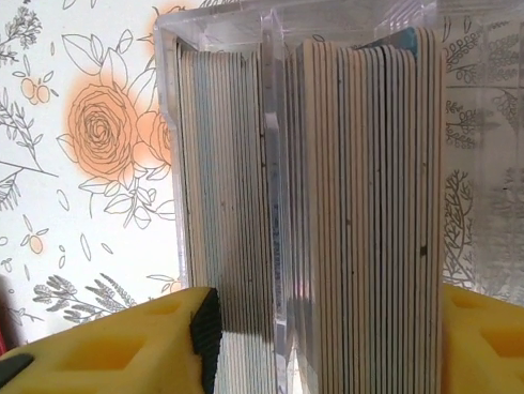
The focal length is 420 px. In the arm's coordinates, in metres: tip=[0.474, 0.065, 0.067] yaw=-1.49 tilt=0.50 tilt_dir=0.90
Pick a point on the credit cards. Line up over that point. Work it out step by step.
Credit cards: at (369, 190)
Spot straight below the gripper: (313, 304)
Offset right in the picture: about 0.018 m
Offset up in the picture: about 0.031 m
Picture right, in the arm's axes = (cos(yaw), sin(yaw)) = (cos(-1.49), sin(-1.49)) = (0.081, -0.997)
Picture up, in the arm's axes = (-sin(yaw), cos(yaw)) = (0.997, 0.081)
Move = offset right * picture right + offset up * picture up = 0.018 * (0.081, -0.997) + 0.031 * (0.997, 0.081) = (0.032, -0.015) m
Target = tip + move = (0.474, 0.065) + (0.032, -0.015) = (0.506, 0.050) m
Length of the move = sqrt(0.032^2 + (-0.015)^2) = 0.035 m
Already lined up (within 0.02 m)? 0.035 >= 0.02, so no
